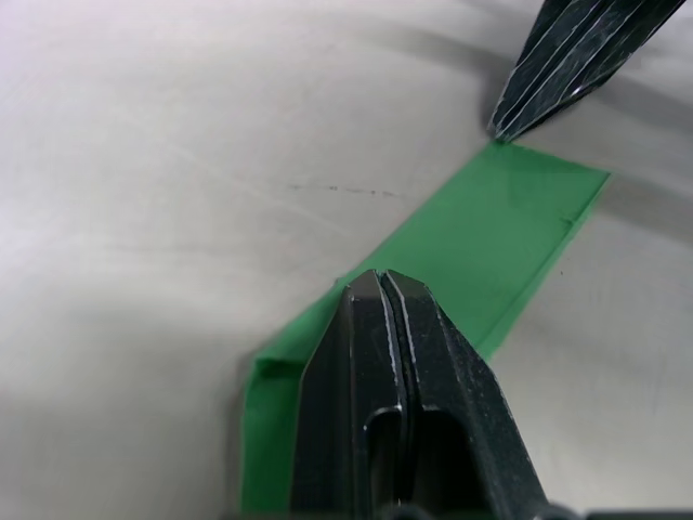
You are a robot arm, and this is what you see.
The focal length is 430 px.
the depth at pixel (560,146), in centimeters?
13.6 cm

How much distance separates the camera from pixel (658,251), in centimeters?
11.6 cm

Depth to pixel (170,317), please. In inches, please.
3.7 in

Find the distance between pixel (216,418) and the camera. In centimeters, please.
8.2 cm

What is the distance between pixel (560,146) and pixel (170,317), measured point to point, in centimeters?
12.6 cm

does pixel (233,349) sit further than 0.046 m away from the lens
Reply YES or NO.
YES

